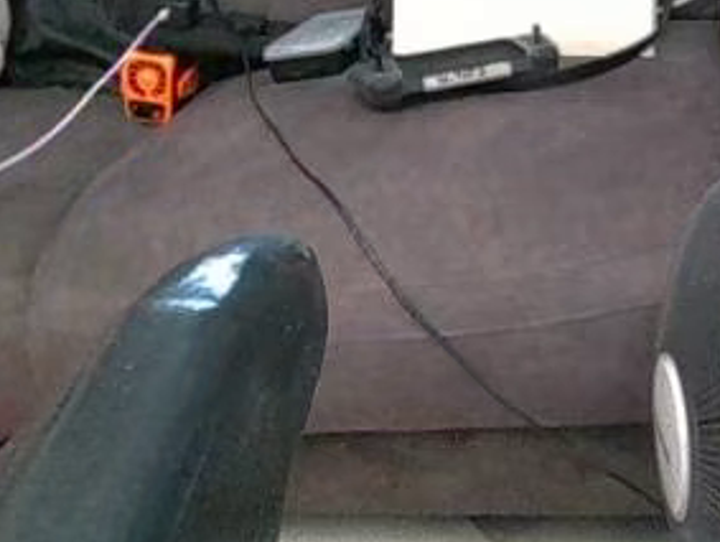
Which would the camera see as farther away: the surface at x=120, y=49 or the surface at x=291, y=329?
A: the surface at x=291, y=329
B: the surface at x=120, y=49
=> B
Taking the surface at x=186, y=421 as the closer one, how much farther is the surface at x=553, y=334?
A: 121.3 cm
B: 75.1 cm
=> B
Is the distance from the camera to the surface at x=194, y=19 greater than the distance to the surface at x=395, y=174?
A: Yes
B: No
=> A
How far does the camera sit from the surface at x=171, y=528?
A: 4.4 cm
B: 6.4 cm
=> B
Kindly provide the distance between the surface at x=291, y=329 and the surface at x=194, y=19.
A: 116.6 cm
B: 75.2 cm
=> A
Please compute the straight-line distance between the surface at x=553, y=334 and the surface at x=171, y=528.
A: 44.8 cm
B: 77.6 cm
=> B
